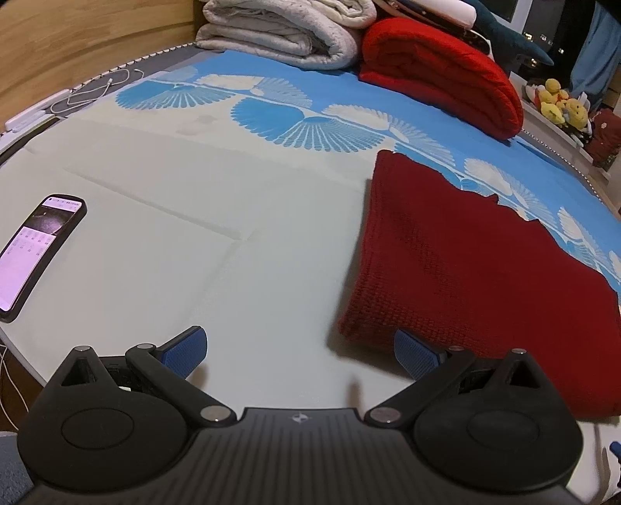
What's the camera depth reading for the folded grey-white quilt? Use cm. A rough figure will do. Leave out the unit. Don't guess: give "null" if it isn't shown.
74

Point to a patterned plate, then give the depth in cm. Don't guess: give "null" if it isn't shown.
null

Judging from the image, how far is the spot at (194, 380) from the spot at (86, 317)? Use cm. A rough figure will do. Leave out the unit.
11

